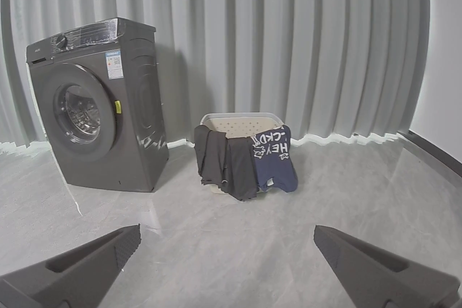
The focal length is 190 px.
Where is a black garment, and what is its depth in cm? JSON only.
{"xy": [238, 173], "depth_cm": 79.4}
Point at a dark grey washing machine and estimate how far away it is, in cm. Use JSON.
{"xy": [94, 76], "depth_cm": 64.1}
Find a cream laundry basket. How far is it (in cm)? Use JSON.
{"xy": [238, 125], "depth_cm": 102.2}
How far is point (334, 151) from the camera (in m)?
1.276
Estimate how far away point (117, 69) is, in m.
0.665
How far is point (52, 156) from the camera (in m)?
1.271
